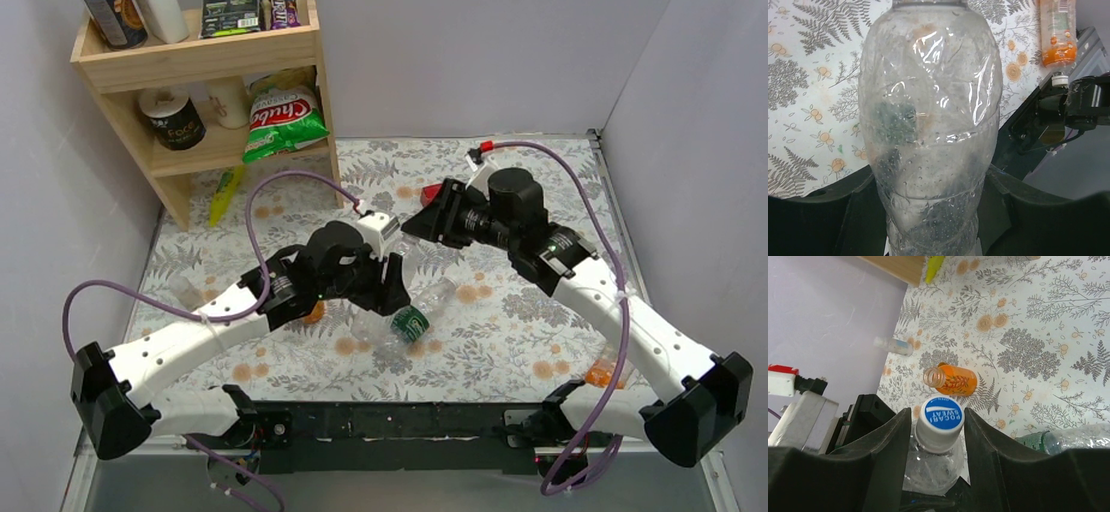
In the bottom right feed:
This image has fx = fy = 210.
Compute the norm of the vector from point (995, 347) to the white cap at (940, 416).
Around 345 millimetres
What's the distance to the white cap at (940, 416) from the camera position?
Around 129 millimetres
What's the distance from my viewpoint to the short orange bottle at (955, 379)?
Around 414 millimetres
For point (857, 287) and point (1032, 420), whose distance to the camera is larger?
Point (857, 287)
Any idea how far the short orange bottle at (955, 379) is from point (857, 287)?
Around 478 millimetres
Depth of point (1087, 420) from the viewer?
Around 311 millimetres
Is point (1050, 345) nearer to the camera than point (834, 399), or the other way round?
Point (1050, 345)
